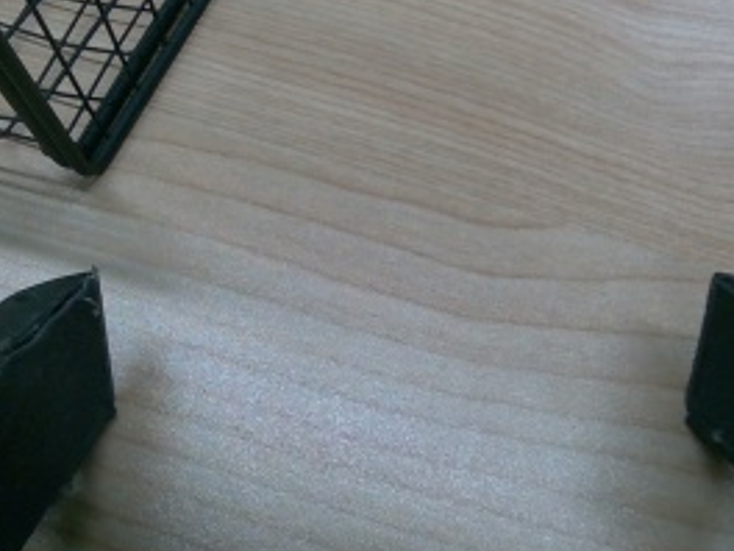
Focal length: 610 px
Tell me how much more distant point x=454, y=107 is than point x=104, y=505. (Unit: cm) 3.3 cm.
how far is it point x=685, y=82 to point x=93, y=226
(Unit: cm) 12.3 cm.
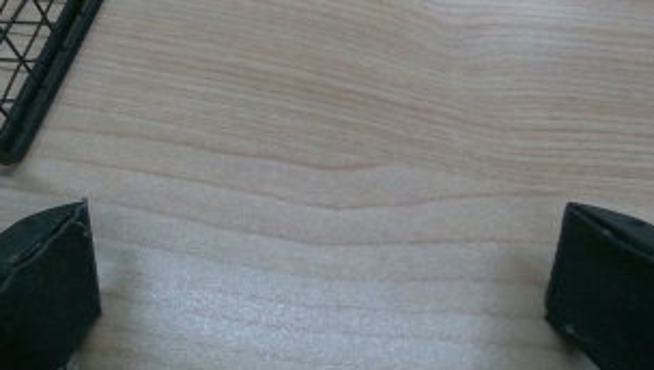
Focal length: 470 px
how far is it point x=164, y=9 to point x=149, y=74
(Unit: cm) 2.3 cm.
